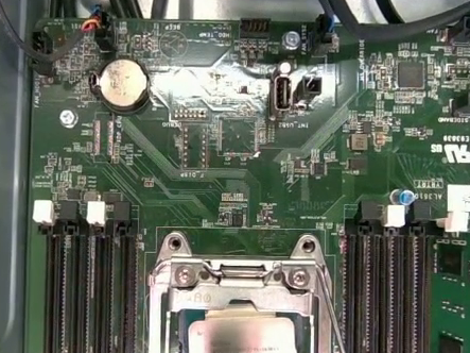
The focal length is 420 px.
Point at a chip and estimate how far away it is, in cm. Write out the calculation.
Position in the image: (411, 70)
Opposite edges: (398, 75), (424, 75)
Apparent span = 424 - 398 = 26 px
Physical span ≈ 1.2 cm
Distance = focal length × physical span / apparent span = 420 × 1.2 / 26 = 19.4 cm
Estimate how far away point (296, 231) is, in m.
0.177
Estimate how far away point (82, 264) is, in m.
0.174
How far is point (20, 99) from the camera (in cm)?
17.4
